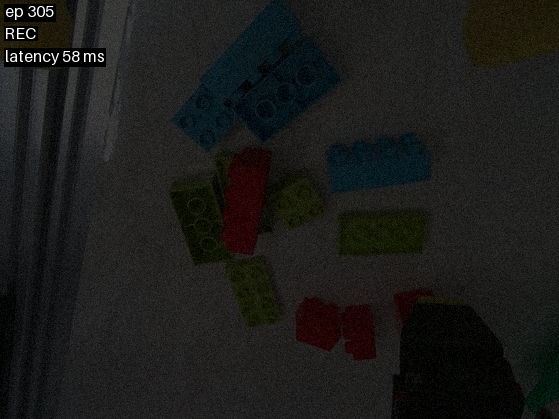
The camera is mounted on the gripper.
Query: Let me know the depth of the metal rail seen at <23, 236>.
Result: 0.318 metres.
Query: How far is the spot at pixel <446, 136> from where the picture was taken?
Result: About 0.270 metres.
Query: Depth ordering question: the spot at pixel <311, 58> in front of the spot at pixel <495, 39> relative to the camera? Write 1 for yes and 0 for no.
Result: 0
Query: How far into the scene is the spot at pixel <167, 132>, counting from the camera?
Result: Looks like 0.271 metres.
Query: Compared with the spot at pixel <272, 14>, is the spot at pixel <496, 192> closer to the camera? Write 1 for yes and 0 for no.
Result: 0
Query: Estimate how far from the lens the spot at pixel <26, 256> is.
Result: It's 0.327 metres away.
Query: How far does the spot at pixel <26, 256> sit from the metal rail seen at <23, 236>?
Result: Best guess: 0.020 metres.
